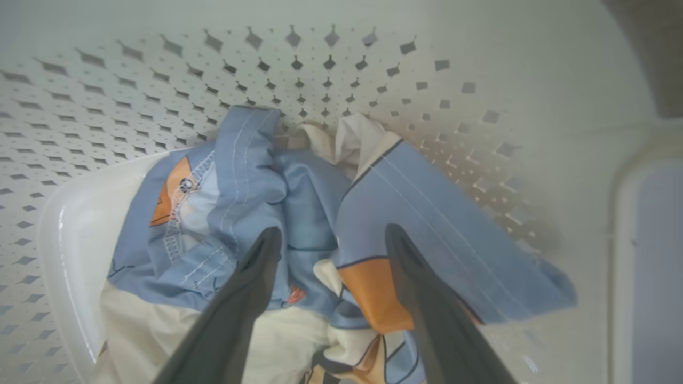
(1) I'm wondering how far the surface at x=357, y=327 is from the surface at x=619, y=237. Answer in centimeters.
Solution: 21.1
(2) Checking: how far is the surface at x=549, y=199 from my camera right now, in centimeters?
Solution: 17.8
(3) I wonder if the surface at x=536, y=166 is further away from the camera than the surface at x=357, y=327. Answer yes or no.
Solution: Yes.
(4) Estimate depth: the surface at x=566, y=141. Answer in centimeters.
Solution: 17.7
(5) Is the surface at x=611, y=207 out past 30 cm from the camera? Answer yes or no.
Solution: No.
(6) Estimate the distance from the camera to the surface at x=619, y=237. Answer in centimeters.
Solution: 18.4
